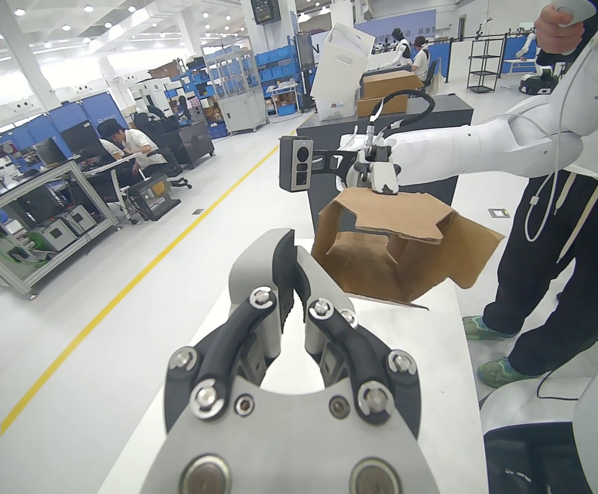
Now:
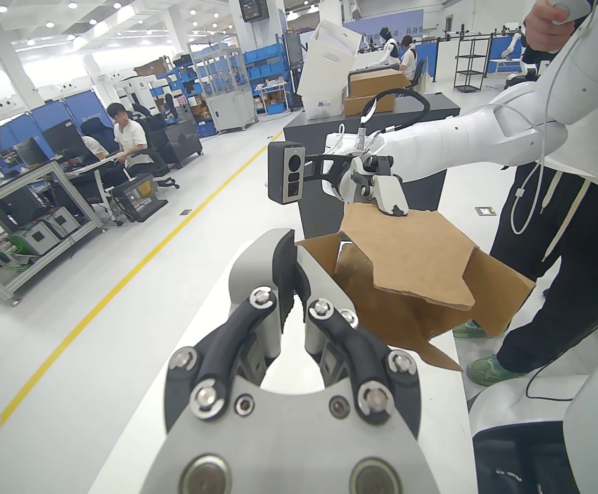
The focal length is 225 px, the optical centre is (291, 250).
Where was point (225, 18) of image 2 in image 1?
[237, 20]
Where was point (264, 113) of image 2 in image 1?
[275, 114]
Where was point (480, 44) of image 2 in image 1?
[494, 44]
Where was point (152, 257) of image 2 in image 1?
[165, 255]
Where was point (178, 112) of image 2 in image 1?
[191, 114]
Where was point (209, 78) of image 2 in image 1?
[221, 80]
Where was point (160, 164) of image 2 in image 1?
[174, 164]
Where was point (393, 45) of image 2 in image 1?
[405, 45]
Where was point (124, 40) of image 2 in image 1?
[138, 43]
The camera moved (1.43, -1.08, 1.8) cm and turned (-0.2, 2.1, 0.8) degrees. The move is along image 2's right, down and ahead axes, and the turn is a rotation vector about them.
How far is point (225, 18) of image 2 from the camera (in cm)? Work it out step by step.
In image 1: (237, 20)
Lens distortion: too large to triangulate
Estimated depth ≈ 521.7 cm
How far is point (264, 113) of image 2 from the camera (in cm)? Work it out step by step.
In image 1: (275, 114)
Lens distortion: small
Corrected for the turn = (275, 114) rotated by (0.2, -2.1, -0.8) degrees = (265, 113)
Disparity in x = 265 − 264 = 1 px, too small to triangulate
Estimated depth ≈ 622.5 cm
